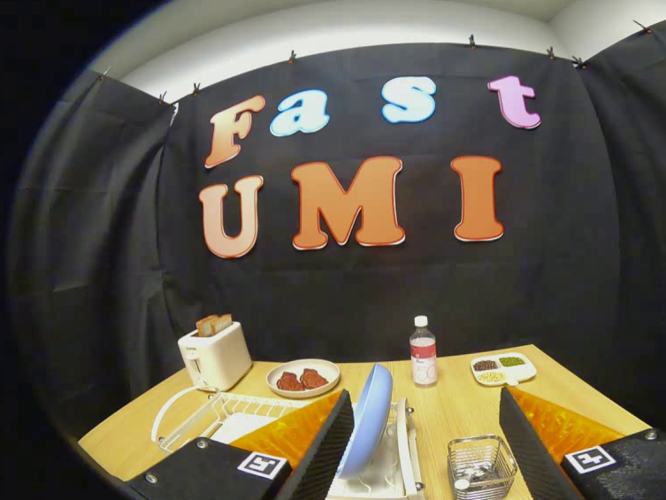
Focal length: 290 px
Prompt: The surface at [482, 429] further away than the surface at [516, 337]? Yes or no?
Response: No.

Prompt: Tell me the distance from the camera to the surface at [600, 378]. In centimeters, please.
Response: ~61.4 centimeters.

Prompt: Not the pixel distance, the real one: how far is the surface at [482, 429] from the surface at [662, 343] (centimeters)?
Response: ~75.5 centimeters.

Prompt: How much larger is the depth of the surface at [404, 380] than that of the surface at [453, 432] (centimeters)?
Response: ~24.5 centimeters.

Prompt: I'd like the distance from the camera to the surface at [352, 177]. In centimeters, please.
Response: ~87.8 centimeters.

Prompt: If I'm looking through this camera, how far away is the surface at [662, 343] (centimeters)?
Response: ~39.4 centimeters.

